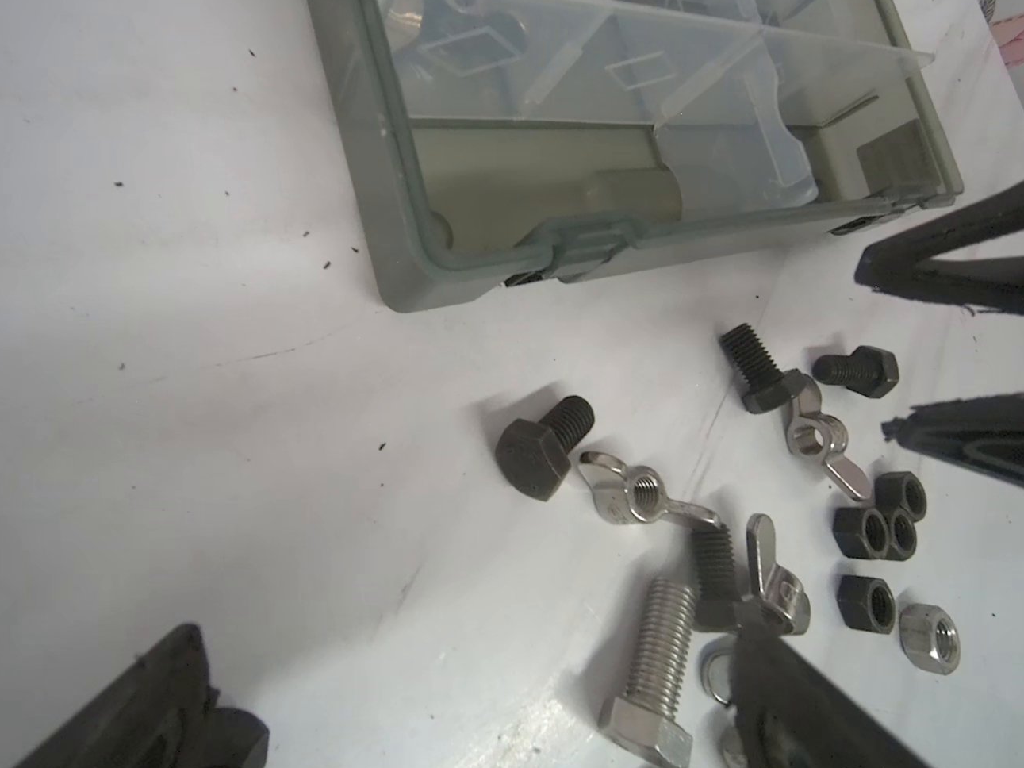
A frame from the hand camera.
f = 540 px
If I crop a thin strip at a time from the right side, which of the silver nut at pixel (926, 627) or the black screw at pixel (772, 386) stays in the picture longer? The black screw
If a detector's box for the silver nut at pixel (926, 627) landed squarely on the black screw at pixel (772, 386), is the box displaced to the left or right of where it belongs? Left
